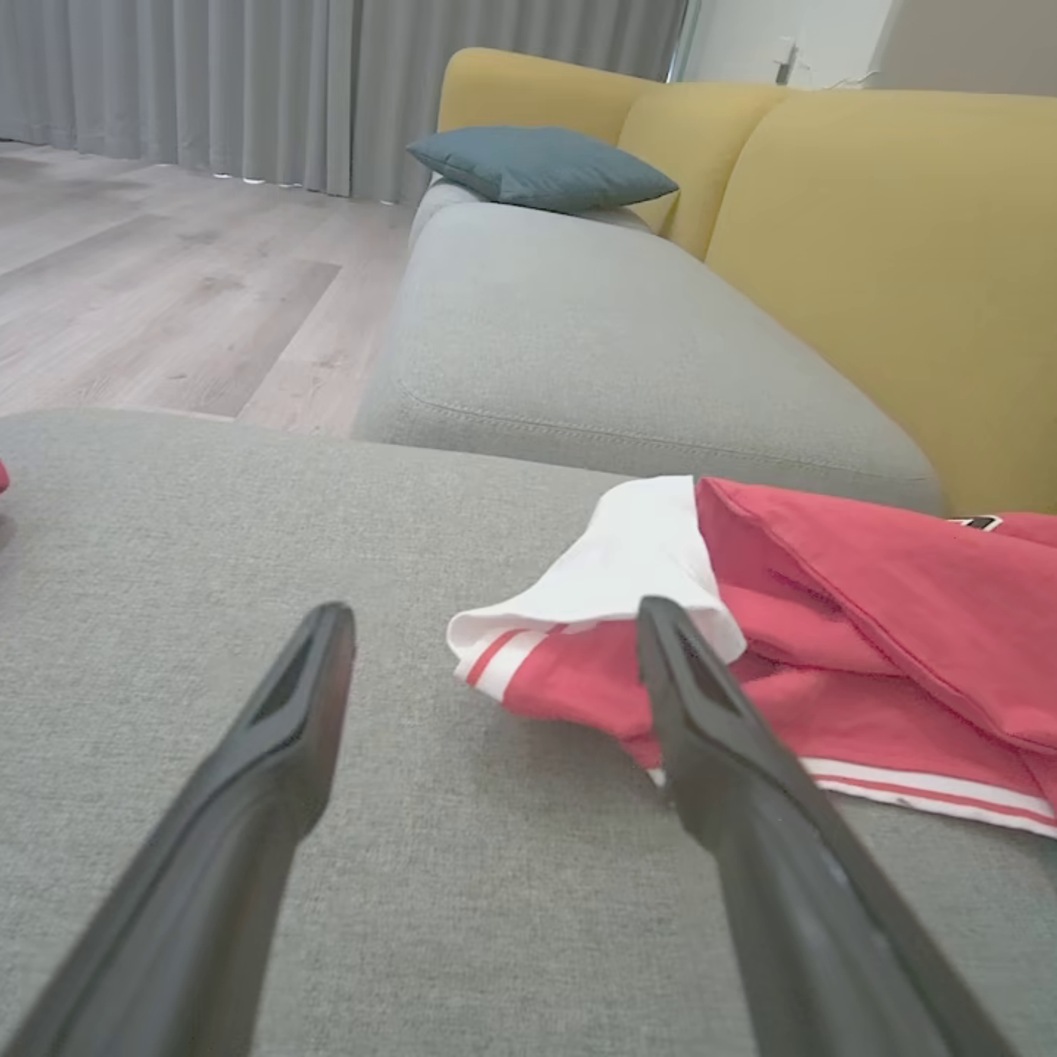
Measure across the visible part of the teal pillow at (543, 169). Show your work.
Physical size ≈ 55.3 cm
Opposite edges: (427, 166), (662, 173)
Size in pixels = √((662 - 427)² + (173 - 166)²) = 235 px
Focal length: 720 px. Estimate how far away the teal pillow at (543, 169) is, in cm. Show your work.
Distance from the camera = focal length × physical size / size in pixels = 720 × 55.3 / 235 = 169.4 cm
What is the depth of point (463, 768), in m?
0.235
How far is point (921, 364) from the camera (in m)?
0.800
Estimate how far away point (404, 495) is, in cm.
38.9
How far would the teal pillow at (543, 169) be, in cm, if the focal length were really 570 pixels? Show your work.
Distance from the camera = focal length × physical size / size in pixels = 570 × 55.3 / 235 = 134.1 cm
